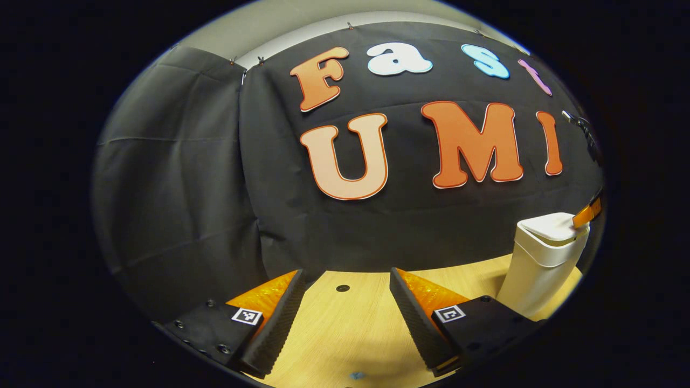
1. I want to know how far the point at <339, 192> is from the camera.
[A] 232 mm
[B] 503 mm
B
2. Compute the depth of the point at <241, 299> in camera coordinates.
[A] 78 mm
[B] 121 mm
A
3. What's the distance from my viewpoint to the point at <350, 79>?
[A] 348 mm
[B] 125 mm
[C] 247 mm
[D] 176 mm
A
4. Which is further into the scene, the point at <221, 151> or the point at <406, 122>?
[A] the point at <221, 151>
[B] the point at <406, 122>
A
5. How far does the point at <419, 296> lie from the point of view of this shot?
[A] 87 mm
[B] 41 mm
A
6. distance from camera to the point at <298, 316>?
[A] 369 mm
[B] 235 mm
A
